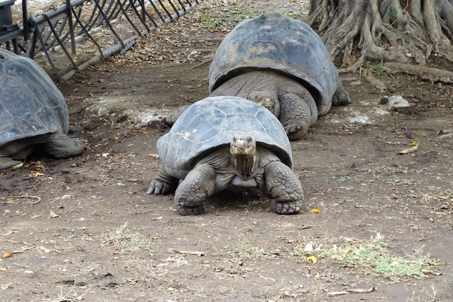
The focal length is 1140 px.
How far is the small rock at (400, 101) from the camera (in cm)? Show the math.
Edge pixels: (388, 103), (408, 101)
Physical size ~ 27.4 cm
Size in the image = sqrt((408 - 388)**2 + (103 - 101)**2) = 20 px
Depth = focal length * physical size / size in the image = 1140 * 27.4 / 20 = 1561.8 cm
